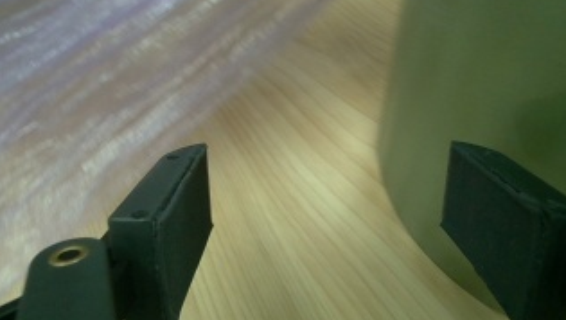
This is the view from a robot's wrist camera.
Using depth, how far is the point at [54, 213] from the point at [198, 126], in centimetres? Tell me briefly. Roughly 7.6 cm in a straight line.
Tell me the distance between the point at [512, 275] and the point at [187, 272]. In centimetres, please. Tell me briefly. Just about 6.5 cm.
I need to know: is the point at [518, 157] nearer the camera than the point at [198, 126] is? Return a boolean. True
Where along the depth axis is the point at [187, 272], counting from the camera, in centimetres? Answer in a sentence. The camera is 8.4 cm from the point at [187, 272].
what is distance between the point at [518, 157] and the point at [423, 175]
In centimetres, please. Answer in a sentence. That's roughly 6.0 cm.
